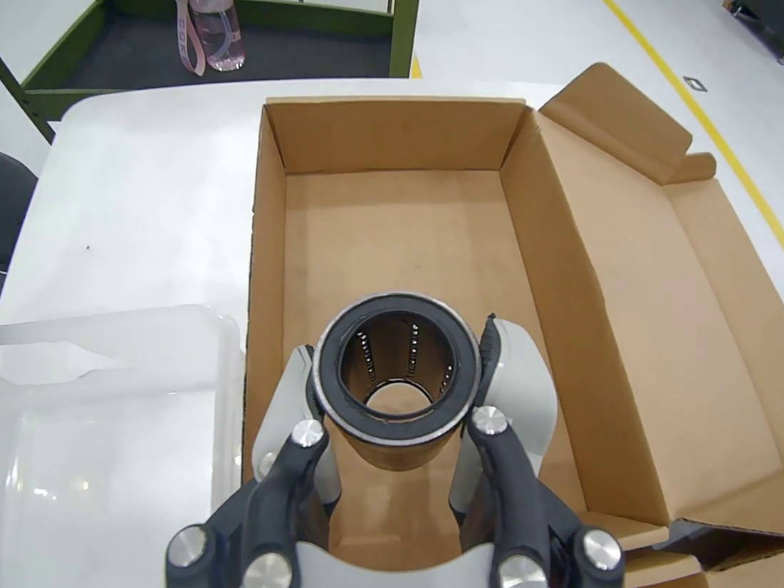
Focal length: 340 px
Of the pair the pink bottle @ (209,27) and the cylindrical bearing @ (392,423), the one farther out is the pink bottle.
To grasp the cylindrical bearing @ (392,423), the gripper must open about 5 centimetres.
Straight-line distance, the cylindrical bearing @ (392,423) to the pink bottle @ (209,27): 86 centimetres.
